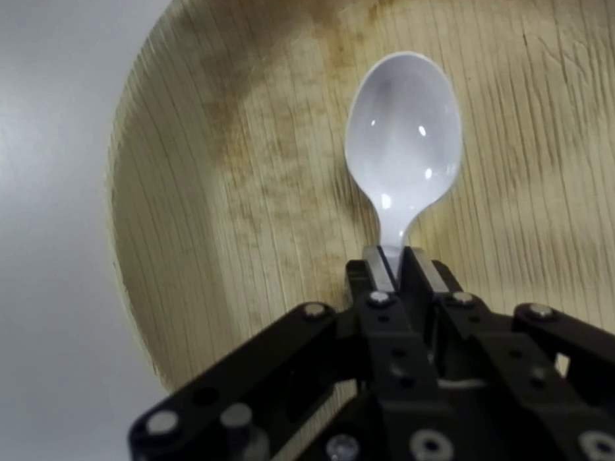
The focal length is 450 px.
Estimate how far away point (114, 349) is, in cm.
24.3
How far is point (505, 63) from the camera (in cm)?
15.6
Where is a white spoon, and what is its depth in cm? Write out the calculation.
Pixel: (403, 130)
Endpoints: (404, 52), (404, 246)
Size in pixels = 246 - 52 = 194 px
Actual size ~ 6.9 cm
Distance from the camera = focal length * actual size / size in pixels = 450 * 6.9 / 194 = 16.0 cm
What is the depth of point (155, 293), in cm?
20.3
